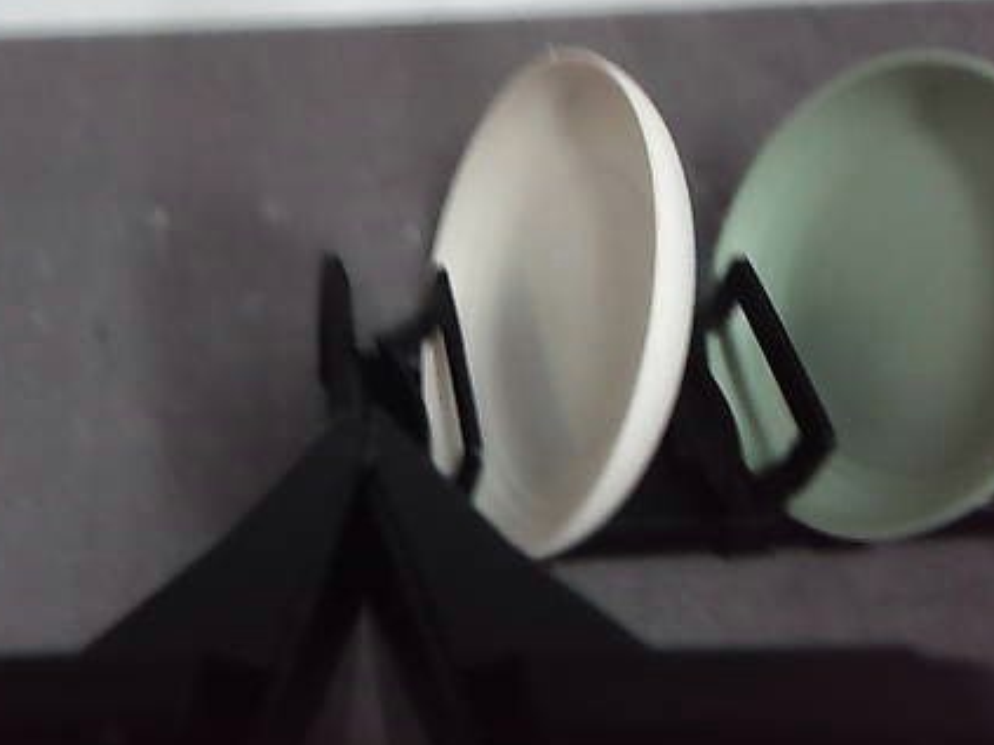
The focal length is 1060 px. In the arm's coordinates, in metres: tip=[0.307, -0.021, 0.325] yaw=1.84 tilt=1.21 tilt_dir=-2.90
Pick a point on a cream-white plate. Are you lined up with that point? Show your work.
Cream-white plate: pixel (569, 290)
Going straight down, the gripper lands: below the image
Offset right in the image ~ 0.097 m
Offset up in the image ~ 0.244 m
Image right, in the arm's axes = (cos(yaw), sin(yaw)) = (cos(1.84), sin(1.84)) = (-0.266, 0.964)
Image up, in the arm's axes = (-sin(yaw), cos(yaw)) = (-0.964, -0.266)
Move = offset right * image right + offset up * image up = 0.097 * (-0.266, 0.964) + 0.244 * (-0.964, -0.266) = (-0.261, 0.029) m
Goal = tip + move = (0.307, -0.021) + (-0.261, 0.029) = (0.046, 0.008) m
Distance to move = sqrt((-0.261)**2 + 0.029**2) = 0.263 m
Lined up (within 0.02 m)? 0.263 >= 0.02, so no
